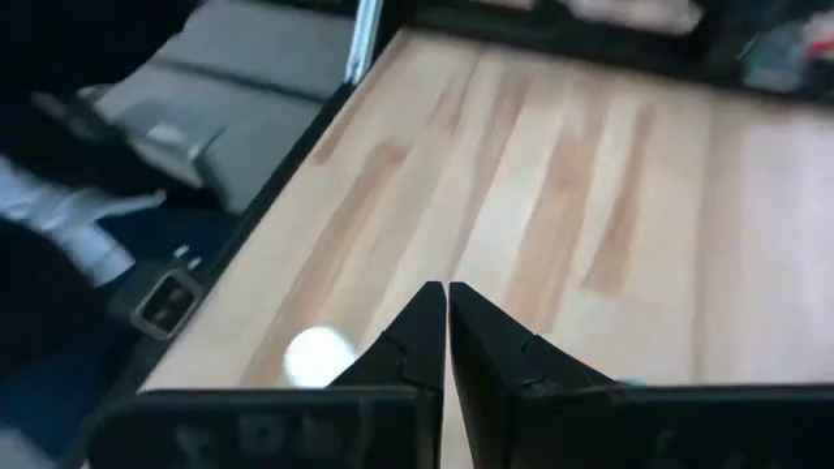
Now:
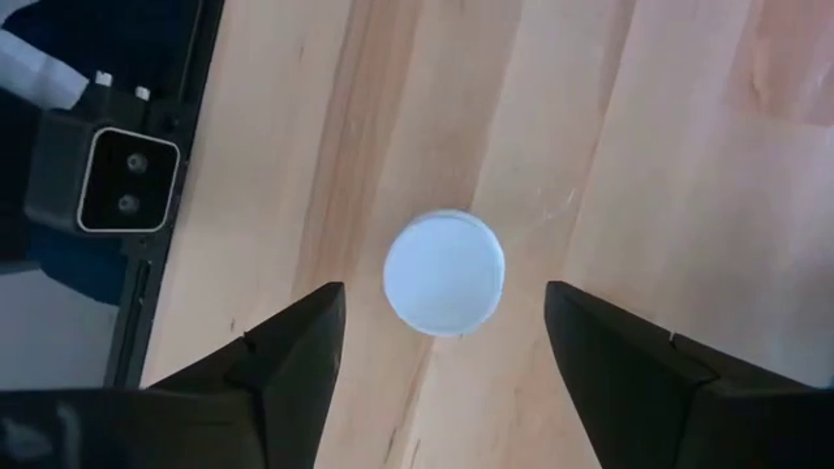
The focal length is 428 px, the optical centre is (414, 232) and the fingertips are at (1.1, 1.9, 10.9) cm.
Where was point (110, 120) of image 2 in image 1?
[174, 269]
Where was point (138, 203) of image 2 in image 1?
[167, 315]
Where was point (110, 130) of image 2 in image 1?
[171, 275]
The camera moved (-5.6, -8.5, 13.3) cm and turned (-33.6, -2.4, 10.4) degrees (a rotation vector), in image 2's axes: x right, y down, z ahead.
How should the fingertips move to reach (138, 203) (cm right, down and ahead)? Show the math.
In image 1: (167, 315)
Lens distortion: small
Corrected for the turn = (167, 315) rotated by (33.6, 2.4, -10.4) degrees = (179, 101)
Disparity in y = 101 - 203 = -102 px
Pixels from centre = 101 - 232 = -131 px
Depth = (focal length × move down - pixels from centre × move ahead) / disparity = (428 × (-8.5) - (-131) × 13.3) / (-102) = (-3638 - (-1742.3)) / (-102) = -1895.7 / (-102) = 18.6 cm
Right of the camera = (x - centre x) × depth / focal length = (138 - 414) × 18.6 / 428 = -12.0 cm
Down from the camera = (y - centre y) × depth / focal length = (203 - 232) × 18.6 / 428 = -1.3 cm
Offset = (right, down, depth) - fingertips = (-12.0, -1.3, 18.6) - (1.1, 1.9, 10.9) = (-13.1, -3.2, 7.7) cm
If I closed now, would that point be between the fingertips? no
